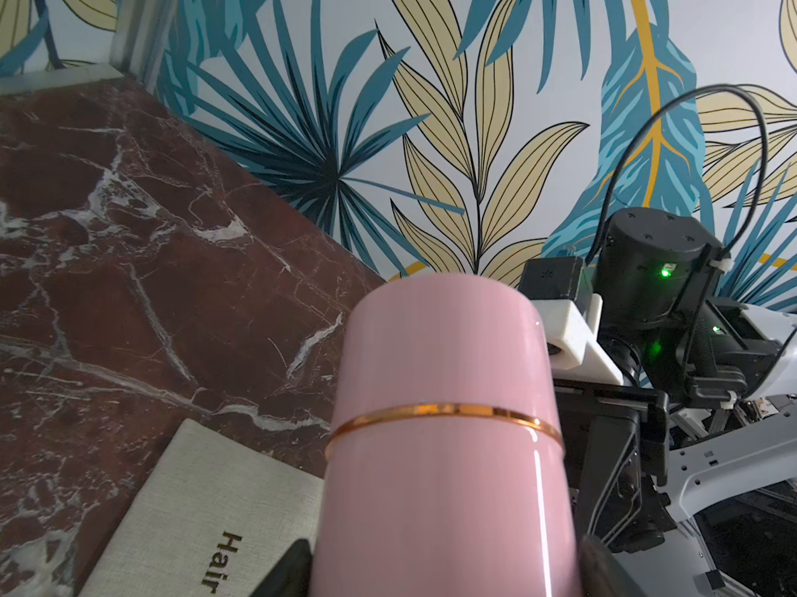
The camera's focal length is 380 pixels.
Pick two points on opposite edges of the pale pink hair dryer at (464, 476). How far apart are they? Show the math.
Physical size ≈ 5.1 cm
Endpoints: (326, 476), (565, 476)
Size in pixels = 565 - 326 = 239 px
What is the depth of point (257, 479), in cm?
30.0
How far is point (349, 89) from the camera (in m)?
0.511
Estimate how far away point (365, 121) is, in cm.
53.2
